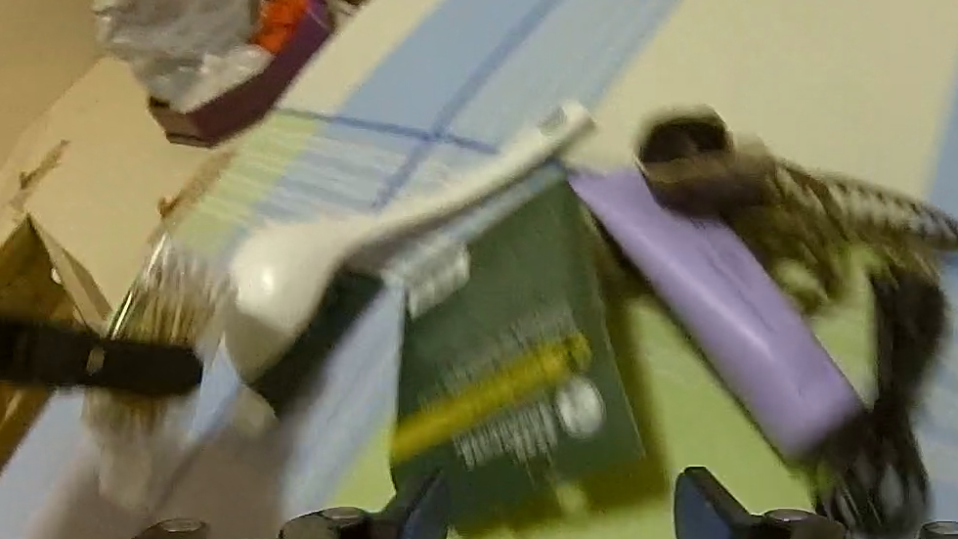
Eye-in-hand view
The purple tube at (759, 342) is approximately 1 inch in width.
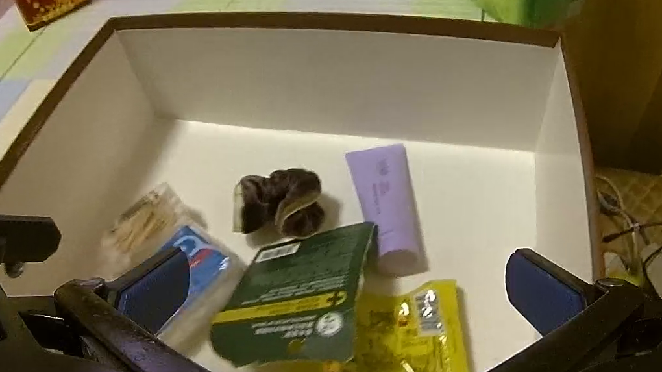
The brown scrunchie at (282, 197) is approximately 2 inches in width.
